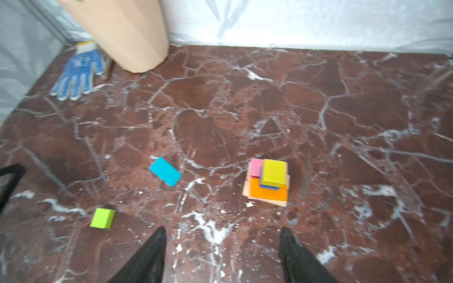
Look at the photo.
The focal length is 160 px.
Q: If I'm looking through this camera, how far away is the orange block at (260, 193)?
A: roughly 0.258 m
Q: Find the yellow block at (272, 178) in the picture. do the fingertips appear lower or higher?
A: lower
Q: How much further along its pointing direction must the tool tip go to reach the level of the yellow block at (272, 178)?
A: roughly 0.111 m
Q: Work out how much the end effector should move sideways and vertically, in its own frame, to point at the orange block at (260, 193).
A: right: 0.066 m and down: 0.097 m
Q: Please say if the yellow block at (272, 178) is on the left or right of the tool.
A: right
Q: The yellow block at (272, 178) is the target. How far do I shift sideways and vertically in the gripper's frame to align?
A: right: 0.073 m and down: 0.051 m
